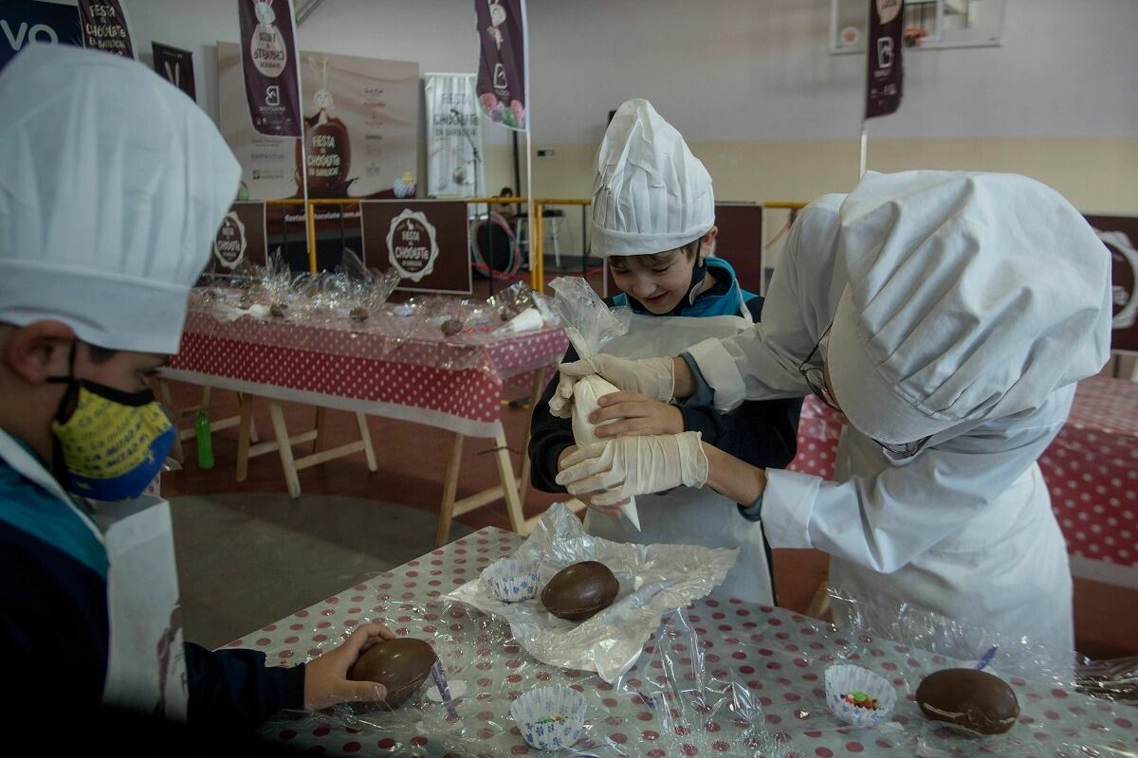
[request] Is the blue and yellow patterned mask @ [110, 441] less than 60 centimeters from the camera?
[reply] Nope
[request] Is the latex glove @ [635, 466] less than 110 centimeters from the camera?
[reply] Nope
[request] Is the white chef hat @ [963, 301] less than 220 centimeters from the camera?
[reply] Yep
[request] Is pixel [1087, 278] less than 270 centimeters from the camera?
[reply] Yep
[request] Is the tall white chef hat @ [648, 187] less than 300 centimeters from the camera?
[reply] Yep
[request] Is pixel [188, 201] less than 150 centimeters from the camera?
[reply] Yep
